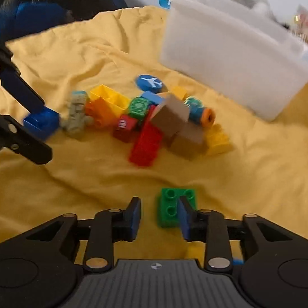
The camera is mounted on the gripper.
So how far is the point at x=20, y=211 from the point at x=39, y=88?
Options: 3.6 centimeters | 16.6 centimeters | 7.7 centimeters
16.6 centimeters
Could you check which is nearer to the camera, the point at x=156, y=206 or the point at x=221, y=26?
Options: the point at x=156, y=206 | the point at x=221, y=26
the point at x=156, y=206
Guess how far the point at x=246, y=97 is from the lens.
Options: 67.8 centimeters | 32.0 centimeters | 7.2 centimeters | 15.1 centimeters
32.0 centimeters
